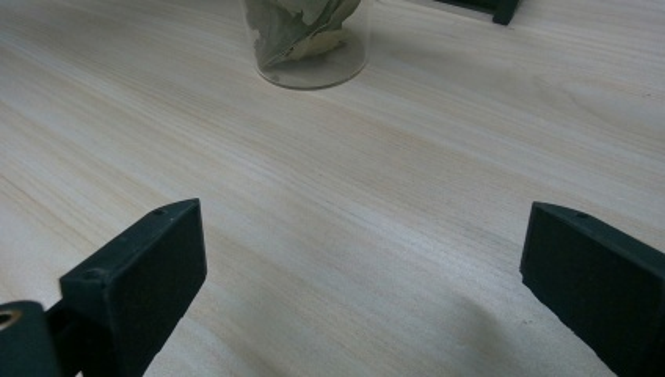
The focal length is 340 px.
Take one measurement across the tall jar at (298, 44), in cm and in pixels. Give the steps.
Actual size ≈ 6.0 cm
Opposite edges: (250, 44), (367, 44)
Apparent size = 367 - 250 = 117 px
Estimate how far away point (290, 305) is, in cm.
11.2
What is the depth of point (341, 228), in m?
0.128
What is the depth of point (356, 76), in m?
0.181
